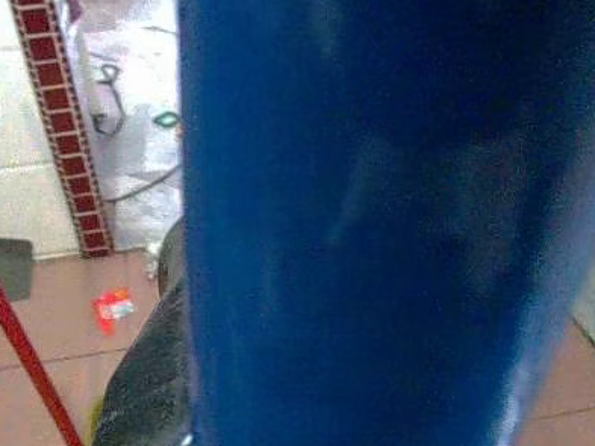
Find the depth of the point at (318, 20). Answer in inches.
Close to 1.4 in.
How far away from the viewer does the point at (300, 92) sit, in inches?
Maybe 1.5 in.
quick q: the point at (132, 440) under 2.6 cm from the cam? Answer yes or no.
no
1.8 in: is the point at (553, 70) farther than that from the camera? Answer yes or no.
no
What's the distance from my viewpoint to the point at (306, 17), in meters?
I'd say 0.036 m.
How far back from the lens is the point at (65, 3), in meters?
It's about 1.126 m away.
